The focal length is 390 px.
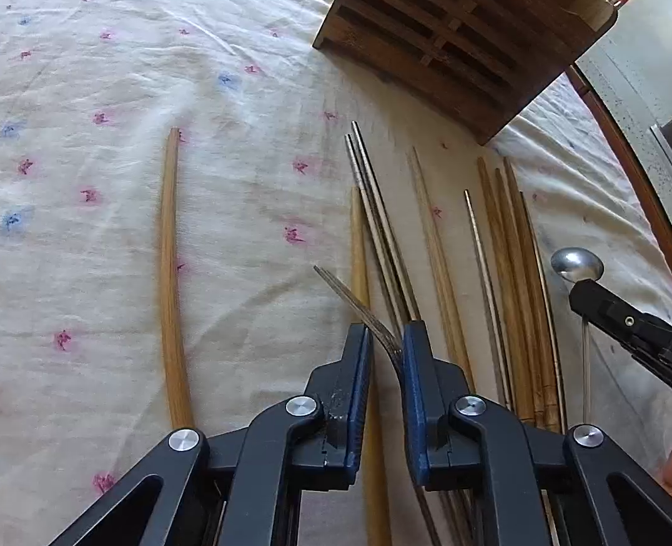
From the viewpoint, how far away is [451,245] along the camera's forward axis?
185mm

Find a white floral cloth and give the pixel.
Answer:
[58,107]

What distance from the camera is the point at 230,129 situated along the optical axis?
0.513ft

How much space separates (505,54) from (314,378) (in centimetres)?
20.6

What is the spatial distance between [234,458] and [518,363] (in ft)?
0.47

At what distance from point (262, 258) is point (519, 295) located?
134 millimetres

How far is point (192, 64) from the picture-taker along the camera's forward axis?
16.2 centimetres

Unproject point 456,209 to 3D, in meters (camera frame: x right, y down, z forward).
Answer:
(0.065, -0.034, 0.199)

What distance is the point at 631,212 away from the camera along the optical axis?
1.108 feet

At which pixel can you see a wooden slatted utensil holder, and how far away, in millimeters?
(458,13), 172 millimeters

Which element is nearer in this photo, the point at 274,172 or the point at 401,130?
the point at 274,172

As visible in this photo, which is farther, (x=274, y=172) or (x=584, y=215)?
(x=584, y=215)

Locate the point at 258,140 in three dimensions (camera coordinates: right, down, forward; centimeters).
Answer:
(-3.5, -5.8, 16.1)

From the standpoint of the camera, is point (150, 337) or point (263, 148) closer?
point (150, 337)

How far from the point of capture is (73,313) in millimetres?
102

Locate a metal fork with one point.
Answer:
(355, 300)

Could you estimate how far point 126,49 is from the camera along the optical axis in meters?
0.15

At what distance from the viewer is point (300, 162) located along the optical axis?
16.6 cm

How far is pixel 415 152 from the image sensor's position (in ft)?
0.66

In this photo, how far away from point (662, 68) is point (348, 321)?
0.93m
